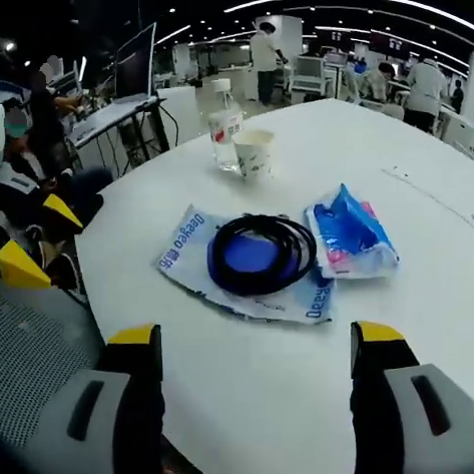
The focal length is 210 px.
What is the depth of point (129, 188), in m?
0.386
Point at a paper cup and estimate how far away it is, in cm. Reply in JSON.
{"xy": [254, 144], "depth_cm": 28.9}
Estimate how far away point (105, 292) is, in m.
0.225
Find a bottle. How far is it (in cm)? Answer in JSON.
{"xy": [224, 122], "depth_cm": 31.0}
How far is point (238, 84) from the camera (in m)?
3.923
